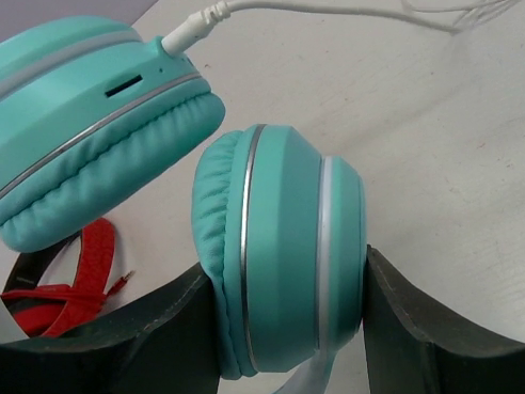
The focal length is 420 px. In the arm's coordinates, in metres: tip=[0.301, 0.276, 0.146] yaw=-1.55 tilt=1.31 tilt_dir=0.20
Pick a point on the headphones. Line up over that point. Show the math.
Headphones: pixel (86, 110)
Going straight down, the gripper lands at: (298, 259)
Gap right in the image ~ -0.027 m
Gap up in the image ~ 0.034 m
Image right, in the arm's axes = (cos(yaw), sin(yaw)) = (cos(-1.55), sin(-1.55)) = (0.021, -1.000)
Image up, in the arm's axes = (-sin(yaw), cos(yaw)) = (1.000, 0.021)
Move = gap right * image right + gap up * image up = -0.027 * (0.021, -1.000) + 0.034 * (1.000, 0.021) = (0.033, 0.028) m
Target = tip + move = (0.301, 0.276) + (0.033, 0.028) = (0.334, 0.304) m
Length of the move = sqrt(0.033**2 + 0.028**2) = 0.043 m
Lined up before the move (within 0.02 m)? 0.043 >= 0.02, so no
